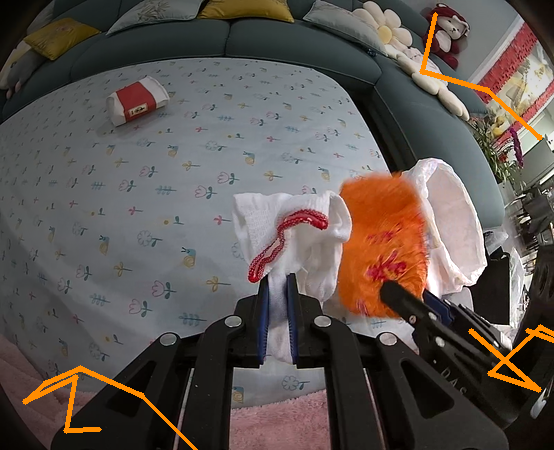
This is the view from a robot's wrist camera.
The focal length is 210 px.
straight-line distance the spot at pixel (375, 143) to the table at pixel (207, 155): 27.8 centimeters
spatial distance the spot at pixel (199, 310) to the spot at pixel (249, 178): 14.9 centimeters
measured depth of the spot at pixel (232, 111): 27.5 centimeters
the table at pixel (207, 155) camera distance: 23.5 centimeters
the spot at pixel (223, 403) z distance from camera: 4.1 centimeters
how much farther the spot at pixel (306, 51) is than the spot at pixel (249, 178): 39.4 centimeters
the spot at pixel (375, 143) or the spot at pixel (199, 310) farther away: The spot at pixel (375, 143)
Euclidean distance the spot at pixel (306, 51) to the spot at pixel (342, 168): 70.0 centimeters
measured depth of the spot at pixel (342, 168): 27.9 centimeters
